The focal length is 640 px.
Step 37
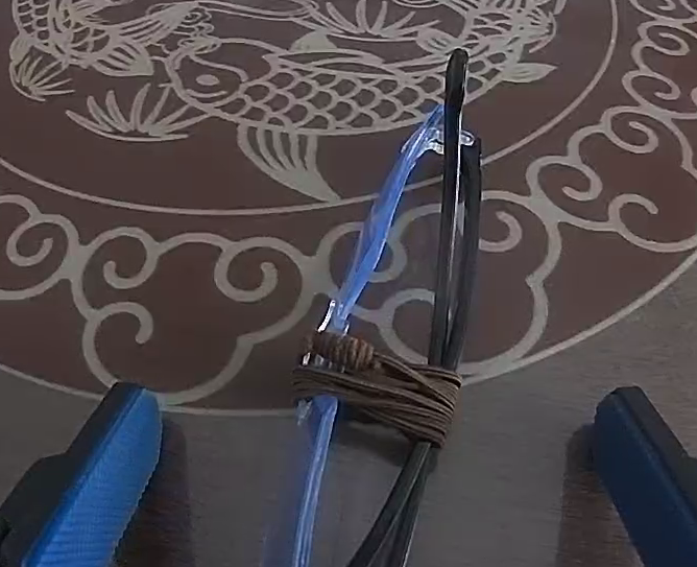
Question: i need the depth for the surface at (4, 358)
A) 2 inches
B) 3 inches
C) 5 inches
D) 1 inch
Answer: C

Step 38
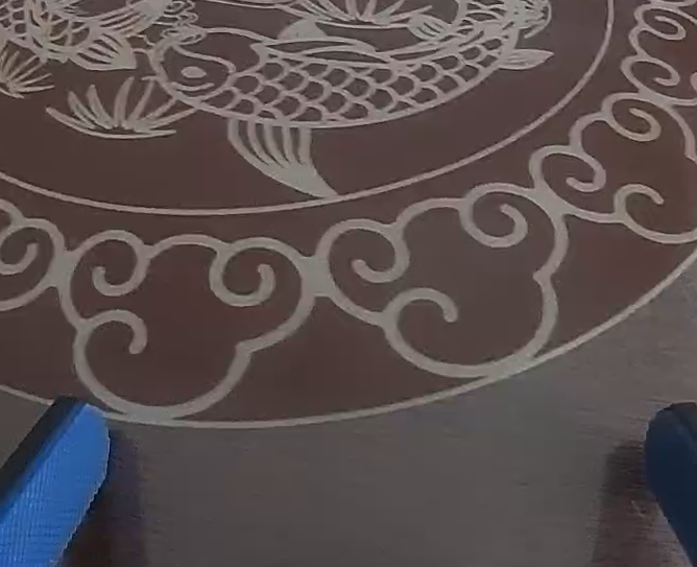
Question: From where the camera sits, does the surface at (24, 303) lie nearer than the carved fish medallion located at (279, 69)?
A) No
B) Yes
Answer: B

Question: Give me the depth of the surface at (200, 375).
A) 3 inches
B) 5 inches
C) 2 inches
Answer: B

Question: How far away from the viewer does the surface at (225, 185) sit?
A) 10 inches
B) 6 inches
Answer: B

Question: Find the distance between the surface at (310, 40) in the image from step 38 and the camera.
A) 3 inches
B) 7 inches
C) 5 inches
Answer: B

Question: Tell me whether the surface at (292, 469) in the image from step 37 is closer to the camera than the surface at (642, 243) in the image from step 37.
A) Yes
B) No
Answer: A

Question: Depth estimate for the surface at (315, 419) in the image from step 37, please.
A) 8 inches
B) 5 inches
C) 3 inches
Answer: B

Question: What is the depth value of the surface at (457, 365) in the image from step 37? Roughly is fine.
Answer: 5 inches

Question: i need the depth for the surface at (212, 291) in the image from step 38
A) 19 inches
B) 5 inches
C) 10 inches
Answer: B

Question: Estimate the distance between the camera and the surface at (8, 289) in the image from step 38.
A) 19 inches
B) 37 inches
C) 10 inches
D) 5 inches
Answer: D

